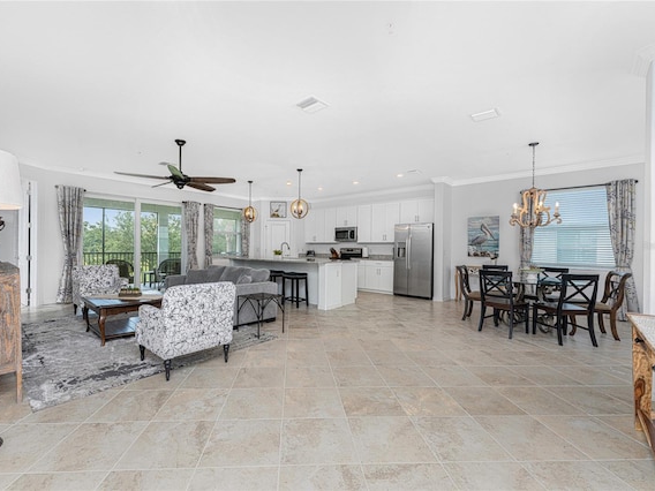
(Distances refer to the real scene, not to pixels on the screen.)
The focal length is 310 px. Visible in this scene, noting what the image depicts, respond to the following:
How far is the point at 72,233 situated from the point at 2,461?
17.9ft

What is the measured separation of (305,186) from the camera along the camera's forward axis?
25.2 ft

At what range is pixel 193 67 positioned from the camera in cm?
251

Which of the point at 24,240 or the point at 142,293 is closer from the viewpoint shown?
the point at 142,293

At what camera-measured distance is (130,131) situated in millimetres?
3955

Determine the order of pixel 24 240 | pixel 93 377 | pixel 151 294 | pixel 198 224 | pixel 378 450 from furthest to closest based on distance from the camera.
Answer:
1. pixel 198 224
2. pixel 24 240
3. pixel 151 294
4. pixel 93 377
5. pixel 378 450

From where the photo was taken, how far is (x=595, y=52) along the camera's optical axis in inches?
95.1

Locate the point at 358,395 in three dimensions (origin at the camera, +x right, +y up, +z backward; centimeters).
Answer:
(24, -122, -253)

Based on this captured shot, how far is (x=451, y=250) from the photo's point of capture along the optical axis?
728 centimetres

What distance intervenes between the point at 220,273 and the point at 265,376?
3455 mm

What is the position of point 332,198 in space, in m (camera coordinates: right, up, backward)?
(0.14, 1.40, -9.33)

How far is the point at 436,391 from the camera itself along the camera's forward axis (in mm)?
2653

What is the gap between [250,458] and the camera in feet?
5.79

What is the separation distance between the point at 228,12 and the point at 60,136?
3.77 meters

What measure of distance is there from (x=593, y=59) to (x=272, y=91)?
2.62 meters

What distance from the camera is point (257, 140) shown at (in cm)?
432

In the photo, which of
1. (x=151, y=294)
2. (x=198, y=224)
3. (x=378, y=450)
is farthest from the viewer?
(x=198, y=224)

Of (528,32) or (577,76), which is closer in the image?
(528,32)

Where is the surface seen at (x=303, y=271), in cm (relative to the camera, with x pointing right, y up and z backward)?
(-50, -53, -636)

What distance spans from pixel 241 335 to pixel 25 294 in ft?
14.7

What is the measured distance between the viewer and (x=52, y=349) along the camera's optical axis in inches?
129

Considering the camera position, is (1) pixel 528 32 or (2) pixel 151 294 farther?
(2) pixel 151 294

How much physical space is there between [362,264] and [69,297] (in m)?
6.56
